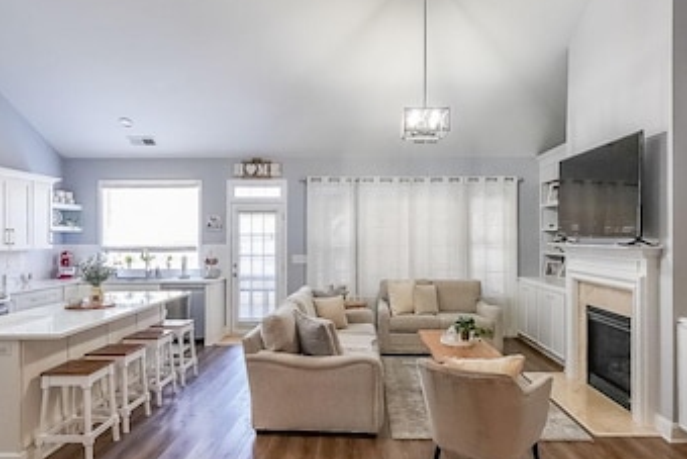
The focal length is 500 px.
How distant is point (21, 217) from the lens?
6.45 metres

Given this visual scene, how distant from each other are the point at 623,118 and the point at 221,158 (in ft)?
18.3

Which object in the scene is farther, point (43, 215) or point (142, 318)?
point (43, 215)

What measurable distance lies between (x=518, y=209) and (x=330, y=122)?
3.06 m

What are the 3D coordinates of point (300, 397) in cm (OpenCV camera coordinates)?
(-32, 126, 376)

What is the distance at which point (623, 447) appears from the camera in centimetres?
352

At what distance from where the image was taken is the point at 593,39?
4947mm

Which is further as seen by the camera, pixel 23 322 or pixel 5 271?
pixel 5 271

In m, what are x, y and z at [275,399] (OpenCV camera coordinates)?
(-0.50, 1.29, 3.78)

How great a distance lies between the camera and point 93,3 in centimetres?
514

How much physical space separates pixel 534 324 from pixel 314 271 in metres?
3.19

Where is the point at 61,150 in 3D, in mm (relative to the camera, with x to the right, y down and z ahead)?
(-4268, -1185, 7745)

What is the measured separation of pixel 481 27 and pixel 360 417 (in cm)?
426

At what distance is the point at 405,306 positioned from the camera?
264 inches

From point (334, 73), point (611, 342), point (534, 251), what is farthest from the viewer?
point (534, 251)

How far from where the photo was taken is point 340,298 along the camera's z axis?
6.51 m

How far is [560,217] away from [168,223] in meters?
5.69

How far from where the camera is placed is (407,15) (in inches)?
212

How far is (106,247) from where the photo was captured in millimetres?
7887

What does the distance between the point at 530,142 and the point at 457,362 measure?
5068mm

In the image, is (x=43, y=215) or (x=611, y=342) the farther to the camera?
(x=43, y=215)

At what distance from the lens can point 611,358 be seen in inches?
178

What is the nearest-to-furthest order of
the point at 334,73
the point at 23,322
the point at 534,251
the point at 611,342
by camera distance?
the point at 23,322
the point at 611,342
the point at 334,73
the point at 534,251
